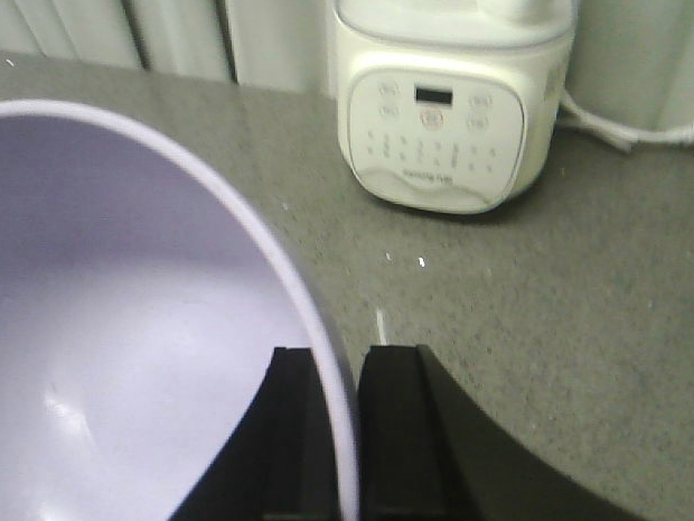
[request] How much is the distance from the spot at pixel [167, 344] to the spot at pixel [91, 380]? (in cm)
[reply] 2.5 cm
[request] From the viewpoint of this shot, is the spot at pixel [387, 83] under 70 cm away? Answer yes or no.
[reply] yes
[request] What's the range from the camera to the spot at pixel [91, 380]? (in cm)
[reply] 15.9 cm
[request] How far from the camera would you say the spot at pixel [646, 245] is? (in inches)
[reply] 19.7 in
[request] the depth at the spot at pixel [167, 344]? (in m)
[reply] 0.155 m
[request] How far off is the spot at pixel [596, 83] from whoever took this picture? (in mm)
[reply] 586 mm
